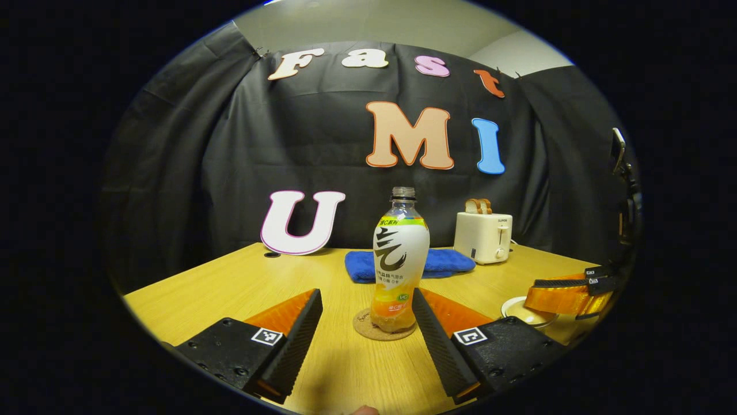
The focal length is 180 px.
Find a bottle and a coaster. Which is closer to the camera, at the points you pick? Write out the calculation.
Bottle: pixel (400, 234), depth ≈ 17.1 cm
Coaster: pixel (364, 326), depth ≈ 20.6 cm
Comparison: 17.1 < 20.6
Closer to the camera: bottle
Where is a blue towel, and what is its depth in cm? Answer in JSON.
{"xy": [446, 263], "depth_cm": 40.3}
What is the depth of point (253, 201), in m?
0.656
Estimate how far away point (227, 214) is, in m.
0.613
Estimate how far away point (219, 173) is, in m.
0.573
